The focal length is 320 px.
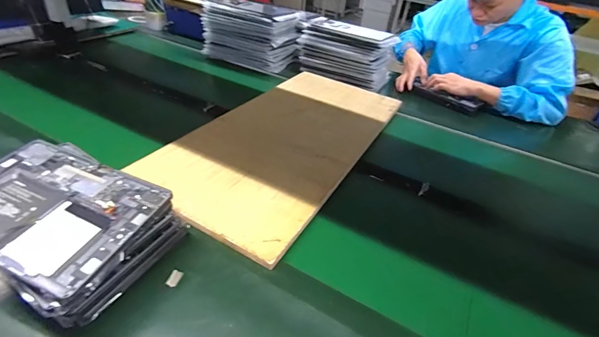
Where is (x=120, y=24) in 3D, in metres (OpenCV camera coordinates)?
(-0.699, -0.563, 1.265)

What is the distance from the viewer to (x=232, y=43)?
109.7cm

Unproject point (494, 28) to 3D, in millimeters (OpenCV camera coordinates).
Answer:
(665, -475, 1103)

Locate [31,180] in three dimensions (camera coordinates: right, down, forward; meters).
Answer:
(-0.366, 0.017, 0.442)

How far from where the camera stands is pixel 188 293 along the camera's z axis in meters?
0.44

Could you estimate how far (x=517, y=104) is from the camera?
0.99 m

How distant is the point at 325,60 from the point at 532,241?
781mm

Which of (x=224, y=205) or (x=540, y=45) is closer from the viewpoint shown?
(x=224, y=205)

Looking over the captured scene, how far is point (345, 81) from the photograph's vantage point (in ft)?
3.54

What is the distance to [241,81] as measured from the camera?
1090 mm

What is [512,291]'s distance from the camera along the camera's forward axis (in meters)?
0.62

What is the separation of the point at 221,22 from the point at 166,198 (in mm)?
832

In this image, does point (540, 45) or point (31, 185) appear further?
point (540, 45)

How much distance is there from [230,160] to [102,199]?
0.26 meters

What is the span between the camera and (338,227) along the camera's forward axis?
640 mm

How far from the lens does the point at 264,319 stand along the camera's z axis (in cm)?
41.0

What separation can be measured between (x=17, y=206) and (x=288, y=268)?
14.27 inches

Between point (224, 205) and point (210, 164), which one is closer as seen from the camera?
point (224, 205)

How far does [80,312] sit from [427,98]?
41.32 inches

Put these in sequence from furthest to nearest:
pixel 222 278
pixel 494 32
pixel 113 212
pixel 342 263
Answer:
1. pixel 494 32
2. pixel 342 263
3. pixel 222 278
4. pixel 113 212

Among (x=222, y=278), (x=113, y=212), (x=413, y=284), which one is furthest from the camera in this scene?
(x=413, y=284)

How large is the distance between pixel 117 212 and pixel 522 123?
1110mm

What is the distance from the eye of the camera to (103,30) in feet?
3.99
